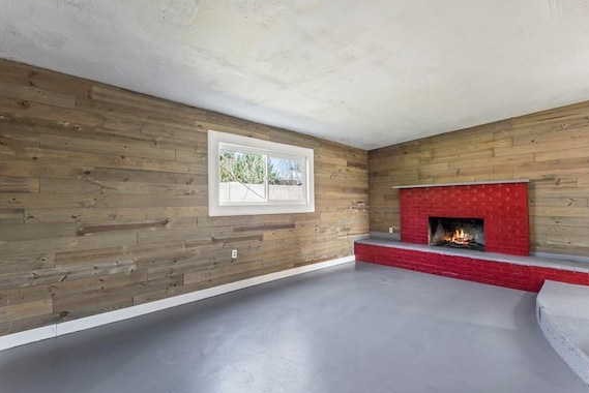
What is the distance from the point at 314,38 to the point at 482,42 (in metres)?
1.37

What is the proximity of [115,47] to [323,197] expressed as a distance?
12.2 feet

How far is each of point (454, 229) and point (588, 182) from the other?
193 centimetres

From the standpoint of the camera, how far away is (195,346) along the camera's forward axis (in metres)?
2.26

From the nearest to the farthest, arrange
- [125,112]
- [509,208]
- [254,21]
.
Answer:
[254,21], [125,112], [509,208]

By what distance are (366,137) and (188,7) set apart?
3.83 meters

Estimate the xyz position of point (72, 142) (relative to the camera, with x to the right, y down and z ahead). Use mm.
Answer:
(-2132, -523, 2642)

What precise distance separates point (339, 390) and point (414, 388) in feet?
1.59

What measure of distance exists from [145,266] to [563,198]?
5.44m

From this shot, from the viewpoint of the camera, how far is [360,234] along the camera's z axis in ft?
19.2

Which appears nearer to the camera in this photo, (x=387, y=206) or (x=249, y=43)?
(x=249, y=43)

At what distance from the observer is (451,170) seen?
4850 mm

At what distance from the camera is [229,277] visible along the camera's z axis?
3697 millimetres

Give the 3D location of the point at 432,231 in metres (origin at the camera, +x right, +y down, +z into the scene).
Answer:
(2.61, 0.66, 5.13)

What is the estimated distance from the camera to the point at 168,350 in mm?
2220

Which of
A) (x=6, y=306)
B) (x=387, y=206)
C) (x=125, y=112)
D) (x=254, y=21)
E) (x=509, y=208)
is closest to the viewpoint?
(x=254, y=21)

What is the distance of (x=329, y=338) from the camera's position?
2.38 meters

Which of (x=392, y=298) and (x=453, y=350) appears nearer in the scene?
(x=453, y=350)

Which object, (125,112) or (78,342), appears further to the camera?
(125,112)

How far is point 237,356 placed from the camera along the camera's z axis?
6.95ft

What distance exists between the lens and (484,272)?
3.94m

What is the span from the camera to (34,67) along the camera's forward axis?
2473 millimetres

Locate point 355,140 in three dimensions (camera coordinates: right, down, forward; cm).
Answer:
(118, -108, 521)
